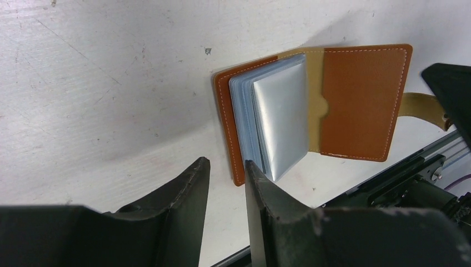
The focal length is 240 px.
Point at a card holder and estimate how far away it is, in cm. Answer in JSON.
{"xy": [357, 74], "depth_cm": 18.9}
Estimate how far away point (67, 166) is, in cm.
15.4
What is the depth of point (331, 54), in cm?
19.2
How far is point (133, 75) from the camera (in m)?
0.150
